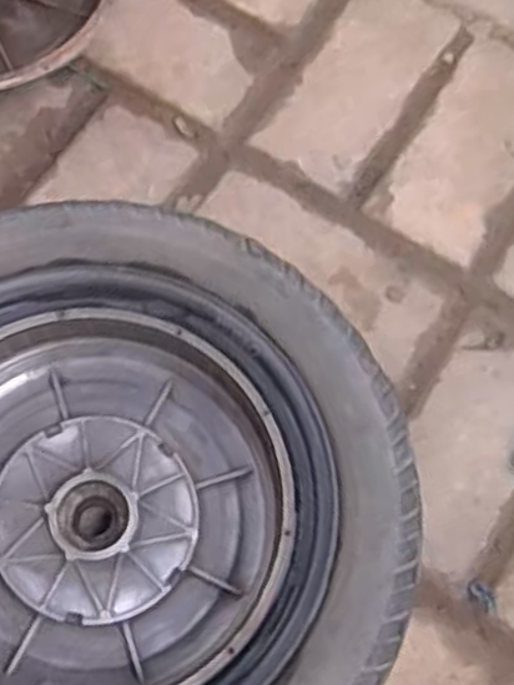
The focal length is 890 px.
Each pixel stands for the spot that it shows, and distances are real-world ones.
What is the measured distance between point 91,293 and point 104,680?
0.719 feet

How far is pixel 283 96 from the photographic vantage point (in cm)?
65.9

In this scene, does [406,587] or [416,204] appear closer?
[406,587]

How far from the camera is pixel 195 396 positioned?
0.54 m

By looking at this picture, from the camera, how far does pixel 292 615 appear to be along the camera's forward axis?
450mm

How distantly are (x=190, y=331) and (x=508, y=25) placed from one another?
0.37 m

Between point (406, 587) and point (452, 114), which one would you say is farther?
point (452, 114)

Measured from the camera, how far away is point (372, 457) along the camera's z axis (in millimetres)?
473

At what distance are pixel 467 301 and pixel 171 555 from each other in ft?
0.87

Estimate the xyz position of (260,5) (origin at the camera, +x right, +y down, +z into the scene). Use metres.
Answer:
(0.001, -0.249, 0.686)

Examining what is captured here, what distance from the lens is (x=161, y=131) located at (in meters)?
0.64

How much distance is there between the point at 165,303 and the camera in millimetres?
511

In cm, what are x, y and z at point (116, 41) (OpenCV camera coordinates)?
(-10.3, -21.6, 66.0)

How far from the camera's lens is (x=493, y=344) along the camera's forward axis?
60.1 centimetres

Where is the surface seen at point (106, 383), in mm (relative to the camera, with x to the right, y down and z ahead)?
(-94, 27, 548)

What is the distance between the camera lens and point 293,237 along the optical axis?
2.045ft

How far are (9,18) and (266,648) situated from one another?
46.0 cm

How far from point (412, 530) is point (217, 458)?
0.13 m

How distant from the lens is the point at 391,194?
636 mm

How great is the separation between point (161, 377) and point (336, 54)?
29.0 centimetres
